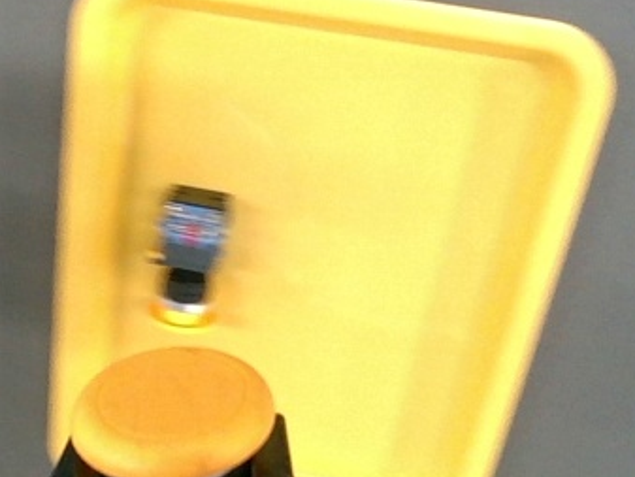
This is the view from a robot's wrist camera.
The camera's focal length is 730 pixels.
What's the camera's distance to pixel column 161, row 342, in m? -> Approximately 0.452 m.
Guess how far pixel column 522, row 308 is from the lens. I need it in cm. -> I'd say 41.5 cm.
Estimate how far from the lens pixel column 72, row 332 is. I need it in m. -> Roughly 0.421 m from the viewpoint.
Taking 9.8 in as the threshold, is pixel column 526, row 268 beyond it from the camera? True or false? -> true
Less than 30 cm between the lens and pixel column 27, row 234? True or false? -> false
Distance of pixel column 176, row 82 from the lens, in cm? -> I'd estimate 38.9 cm.
